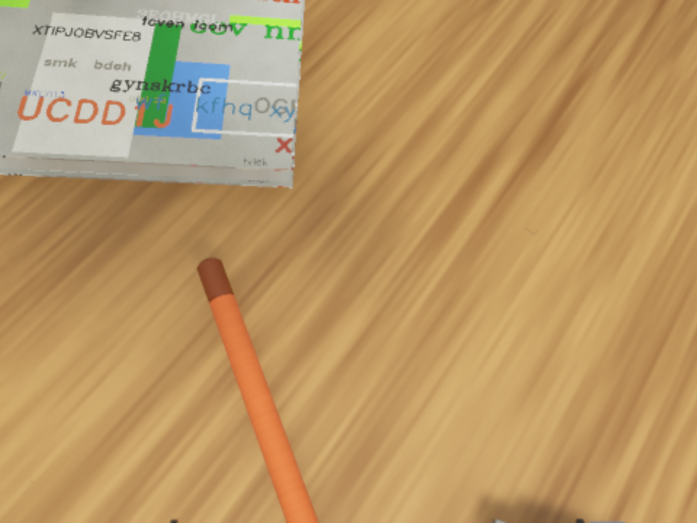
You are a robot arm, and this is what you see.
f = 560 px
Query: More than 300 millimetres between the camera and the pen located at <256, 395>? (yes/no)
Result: No
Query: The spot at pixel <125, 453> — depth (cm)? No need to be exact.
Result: 17 centimetres
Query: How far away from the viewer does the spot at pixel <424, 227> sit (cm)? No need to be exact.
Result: 21 centimetres
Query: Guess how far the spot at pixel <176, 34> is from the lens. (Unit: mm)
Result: 221 millimetres
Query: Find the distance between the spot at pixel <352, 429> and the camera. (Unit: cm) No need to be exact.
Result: 18 centimetres
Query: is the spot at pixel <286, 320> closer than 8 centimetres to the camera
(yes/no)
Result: No
